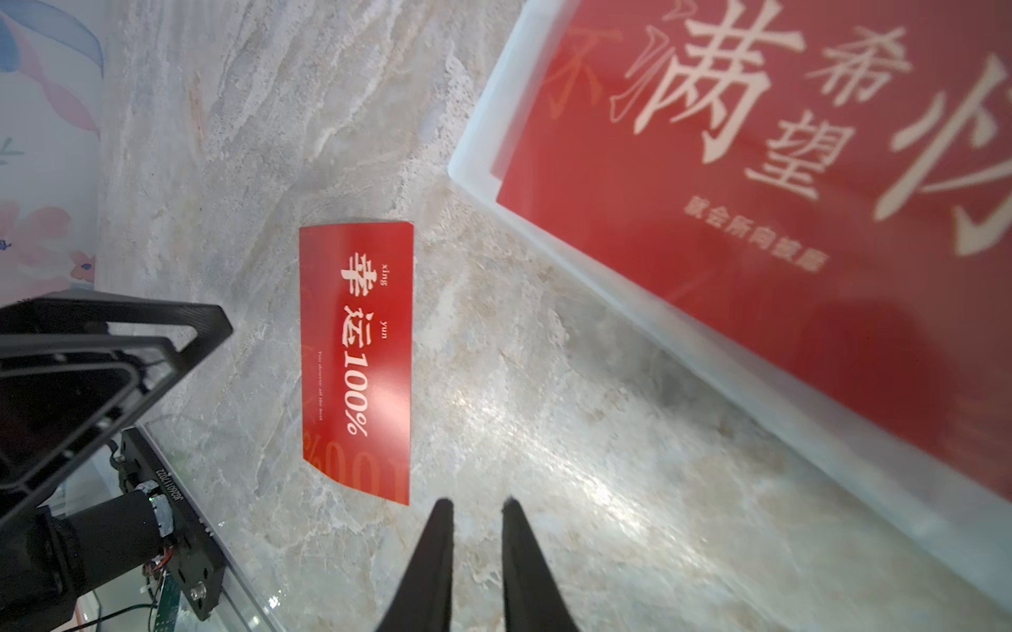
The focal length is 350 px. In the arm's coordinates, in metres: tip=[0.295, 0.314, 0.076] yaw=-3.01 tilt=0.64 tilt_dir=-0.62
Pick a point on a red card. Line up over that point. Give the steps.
Red card: at (356, 259)
Where the gripper would land: (558, 435)
Offset right in the picture ≈ -0.116 m
Offset up in the picture ≈ 0.075 m
Picture right, in the arm's axes = (cos(yaw), sin(yaw)) = (cos(-3.01), sin(-3.01)) = (-0.991, -0.131)
Picture up, in the arm's axes = (-sin(yaw), cos(yaw)) = (0.131, -0.991)
Move = offset right × picture right + offset up × picture up = -0.116 × (-0.991, -0.131) + 0.075 × (0.131, -0.991) = (0.125, -0.059) m
Target = tip + move = (0.295, 0.314) + (0.125, -0.059) = (0.420, 0.255) m
Length of the move = √(0.125² + (-0.059)²) = 0.138 m
Lined up already (within 0.02 m)? 0.138 ≥ 0.02, so no
